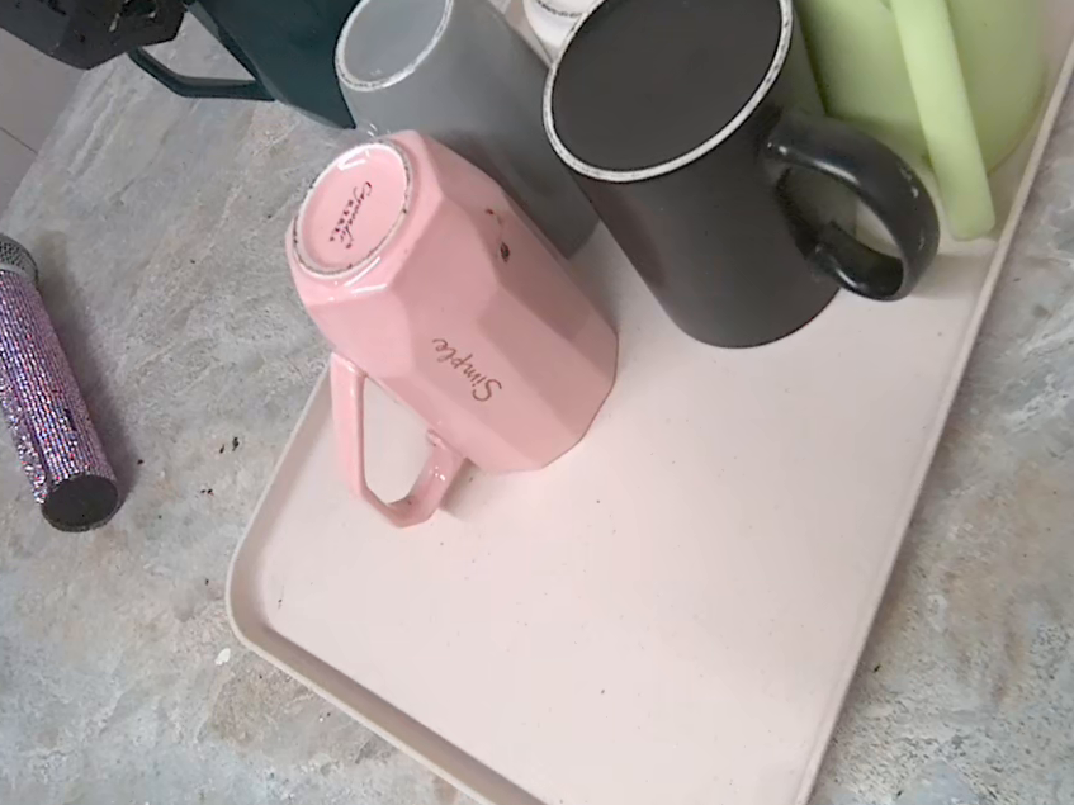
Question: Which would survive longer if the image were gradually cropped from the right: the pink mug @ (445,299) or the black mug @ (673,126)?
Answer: the pink mug

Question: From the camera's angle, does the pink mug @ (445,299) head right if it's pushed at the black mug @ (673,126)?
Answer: yes

